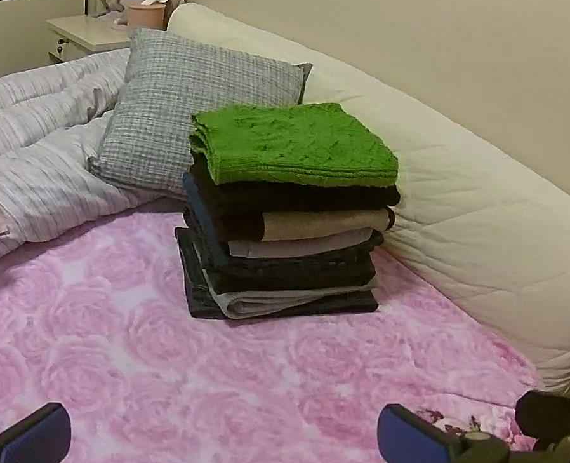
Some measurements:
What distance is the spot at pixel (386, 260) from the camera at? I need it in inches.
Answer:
Roughly 37.8 in
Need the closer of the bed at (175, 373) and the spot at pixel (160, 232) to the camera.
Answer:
The bed at (175, 373)
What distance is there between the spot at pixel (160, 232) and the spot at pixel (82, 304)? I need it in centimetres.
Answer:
Roughly 23.6 cm
